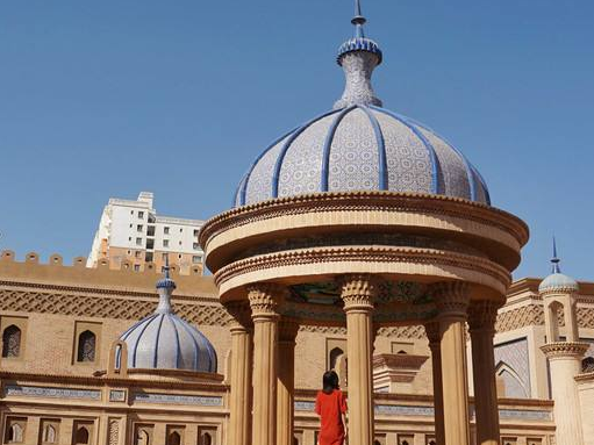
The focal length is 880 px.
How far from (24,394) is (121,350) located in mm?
5200

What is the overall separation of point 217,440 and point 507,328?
18.0 metres

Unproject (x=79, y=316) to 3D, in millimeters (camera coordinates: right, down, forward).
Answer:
(-8437, 3659, 34049)

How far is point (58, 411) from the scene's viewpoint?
1909 centimetres

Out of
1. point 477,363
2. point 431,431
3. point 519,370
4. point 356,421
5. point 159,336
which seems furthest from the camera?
point 519,370

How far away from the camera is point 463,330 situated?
12381 mm

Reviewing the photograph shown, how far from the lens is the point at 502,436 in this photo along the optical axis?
21716 millimetres

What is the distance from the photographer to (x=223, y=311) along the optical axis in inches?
1387

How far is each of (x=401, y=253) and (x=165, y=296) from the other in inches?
710

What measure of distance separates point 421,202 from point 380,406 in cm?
992

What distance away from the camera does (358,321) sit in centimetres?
1203

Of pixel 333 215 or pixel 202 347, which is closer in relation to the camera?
pixel 333 215

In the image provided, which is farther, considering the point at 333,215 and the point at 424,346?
the point at 424,346

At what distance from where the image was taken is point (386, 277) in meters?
12.3

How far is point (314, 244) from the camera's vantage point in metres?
12.4

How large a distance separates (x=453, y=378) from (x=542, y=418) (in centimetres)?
1086

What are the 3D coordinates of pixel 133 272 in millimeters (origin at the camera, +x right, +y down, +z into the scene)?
(-6583, 2011, 35283)

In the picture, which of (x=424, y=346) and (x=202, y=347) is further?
(x=424, y=346)

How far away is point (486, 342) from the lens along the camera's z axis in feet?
45.4

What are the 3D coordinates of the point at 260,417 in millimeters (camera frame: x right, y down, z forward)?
(-512, 2738, 12511)

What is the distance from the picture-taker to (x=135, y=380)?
1963cm

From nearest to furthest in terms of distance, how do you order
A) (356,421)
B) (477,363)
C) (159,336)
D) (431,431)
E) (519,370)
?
1. (356,421)
2. (477,363)
3. (431,431)
4. (159,336)
5. (519,370)

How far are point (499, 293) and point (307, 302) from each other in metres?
3.33
